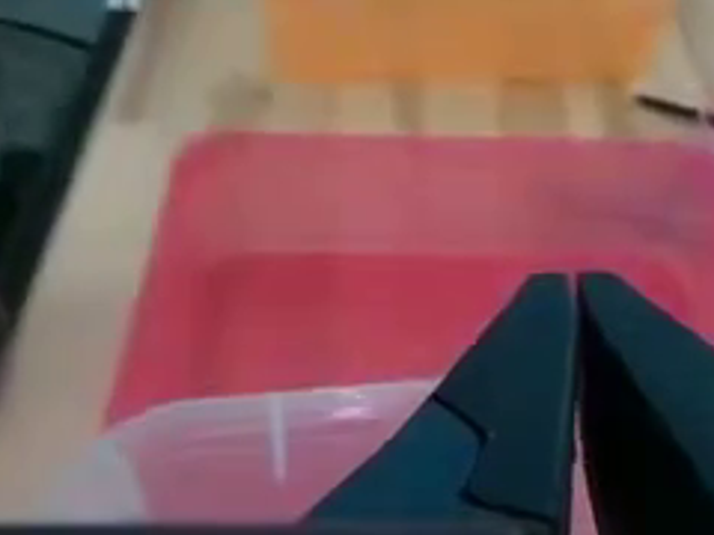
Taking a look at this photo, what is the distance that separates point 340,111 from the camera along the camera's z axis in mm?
576

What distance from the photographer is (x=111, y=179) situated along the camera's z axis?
0.532m

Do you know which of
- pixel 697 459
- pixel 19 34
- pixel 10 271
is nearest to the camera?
pixel 697 459

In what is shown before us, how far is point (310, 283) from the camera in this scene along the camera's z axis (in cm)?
47.8

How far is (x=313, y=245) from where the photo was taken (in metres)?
0.491

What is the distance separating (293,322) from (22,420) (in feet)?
0.385

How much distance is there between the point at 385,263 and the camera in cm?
48.8

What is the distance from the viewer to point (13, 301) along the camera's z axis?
46.6cm

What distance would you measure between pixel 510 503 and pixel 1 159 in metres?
1.263

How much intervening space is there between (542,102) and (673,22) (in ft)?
0.486

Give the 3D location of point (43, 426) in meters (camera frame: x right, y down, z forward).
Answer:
(-0.124, 0.062, 0.421)

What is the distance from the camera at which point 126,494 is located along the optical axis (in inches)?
9.19

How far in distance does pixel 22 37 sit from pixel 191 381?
2.742 ft

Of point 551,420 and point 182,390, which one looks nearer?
point 551,420

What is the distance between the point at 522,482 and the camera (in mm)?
64

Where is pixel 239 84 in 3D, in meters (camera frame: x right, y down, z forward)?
(-0.069, -0.111, 0.595)

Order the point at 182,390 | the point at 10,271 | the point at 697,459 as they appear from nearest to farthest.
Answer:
the point at 697,459 < the point at 182,390 < the point at 10,271

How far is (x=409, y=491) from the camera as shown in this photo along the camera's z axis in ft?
0.208

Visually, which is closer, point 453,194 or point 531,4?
point 453,194

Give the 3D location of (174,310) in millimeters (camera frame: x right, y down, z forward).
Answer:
(-75, 17, 430)

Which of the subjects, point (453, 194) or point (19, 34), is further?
point (19, 34)

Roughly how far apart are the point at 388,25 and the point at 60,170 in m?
0.199

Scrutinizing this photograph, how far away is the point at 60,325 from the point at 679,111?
14.48 inches
